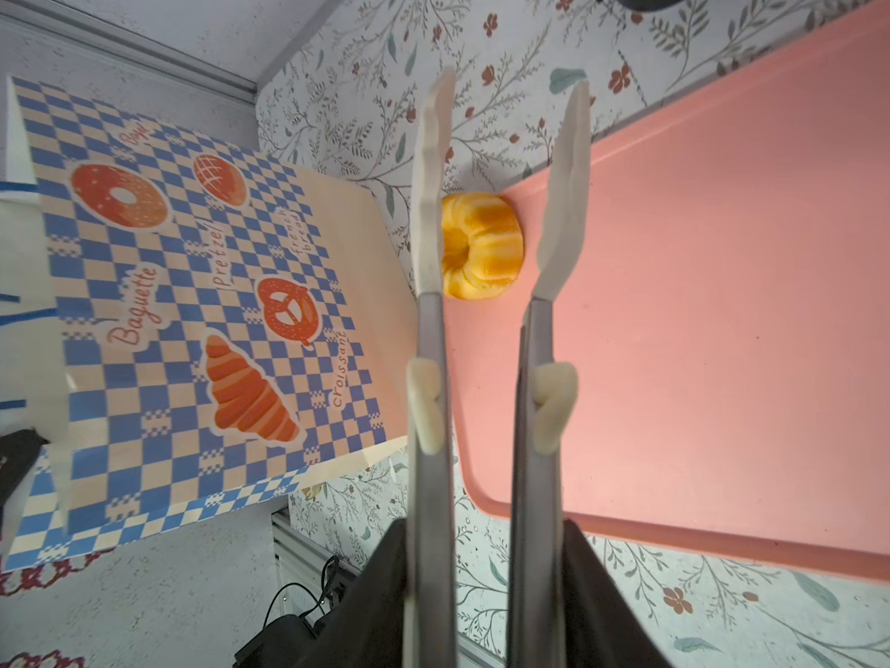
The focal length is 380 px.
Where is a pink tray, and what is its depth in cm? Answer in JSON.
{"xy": [793, 302], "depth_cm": 21.4}
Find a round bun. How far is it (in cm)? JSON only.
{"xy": [483, 234], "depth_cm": 29.0}
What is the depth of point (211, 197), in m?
0.28
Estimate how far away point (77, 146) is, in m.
0.22
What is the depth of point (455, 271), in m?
0.31
